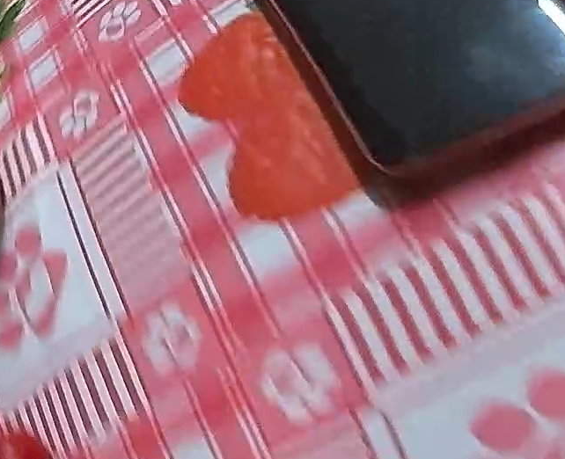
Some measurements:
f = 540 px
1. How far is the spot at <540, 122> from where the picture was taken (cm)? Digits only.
13.3
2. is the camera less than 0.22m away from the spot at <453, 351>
yep
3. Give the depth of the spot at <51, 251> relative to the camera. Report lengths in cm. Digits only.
18.2
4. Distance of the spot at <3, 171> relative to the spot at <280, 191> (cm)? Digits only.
12.2
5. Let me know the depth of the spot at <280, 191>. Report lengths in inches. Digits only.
6.1
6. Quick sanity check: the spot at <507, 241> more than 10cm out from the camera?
yep
